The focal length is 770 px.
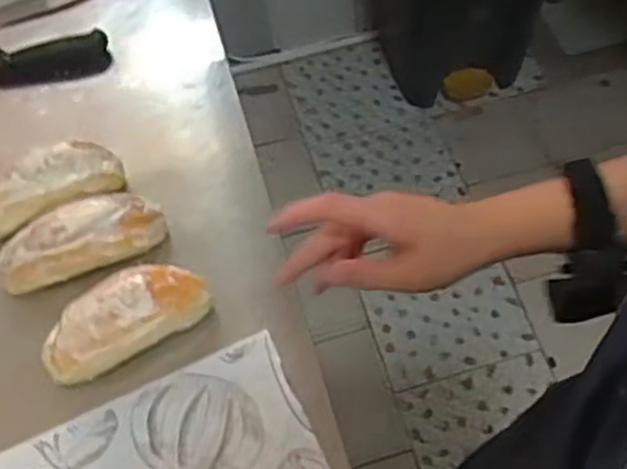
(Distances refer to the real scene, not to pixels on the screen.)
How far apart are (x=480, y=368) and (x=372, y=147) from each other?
1.829 feet

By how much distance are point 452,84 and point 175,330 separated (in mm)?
1284

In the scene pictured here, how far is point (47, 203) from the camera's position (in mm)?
717

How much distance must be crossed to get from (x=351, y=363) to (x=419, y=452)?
20.4 centimetres

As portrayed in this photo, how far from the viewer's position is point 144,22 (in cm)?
86.7

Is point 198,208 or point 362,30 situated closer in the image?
point 198,208

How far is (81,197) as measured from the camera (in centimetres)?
73.1

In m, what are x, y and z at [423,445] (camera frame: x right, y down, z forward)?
(0.198, 0.379, 1.379)

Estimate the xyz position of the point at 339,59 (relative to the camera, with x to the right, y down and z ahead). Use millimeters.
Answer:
(63, -425, 1855)

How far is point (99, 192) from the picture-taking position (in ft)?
2.413

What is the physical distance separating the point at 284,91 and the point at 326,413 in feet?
4.221

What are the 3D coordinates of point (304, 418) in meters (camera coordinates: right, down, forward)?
(-0.007, 0.149, 0.627)

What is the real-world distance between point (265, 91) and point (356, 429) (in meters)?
0.841

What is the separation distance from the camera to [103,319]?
63.9 cm

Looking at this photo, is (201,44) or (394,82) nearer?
(201,44)

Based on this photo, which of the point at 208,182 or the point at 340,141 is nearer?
the point at 208,182

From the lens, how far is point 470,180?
169.7 cm

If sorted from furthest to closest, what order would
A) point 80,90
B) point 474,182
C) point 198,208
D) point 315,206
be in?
point 474,182
point 80,90
point 198,208
point 315,206

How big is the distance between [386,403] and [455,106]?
729 mm

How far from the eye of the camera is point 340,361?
4.792 feet

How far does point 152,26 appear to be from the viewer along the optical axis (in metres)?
0.868

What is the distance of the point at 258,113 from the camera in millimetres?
1729

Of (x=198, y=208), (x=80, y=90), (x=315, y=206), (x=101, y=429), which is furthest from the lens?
(x=80, y=90)
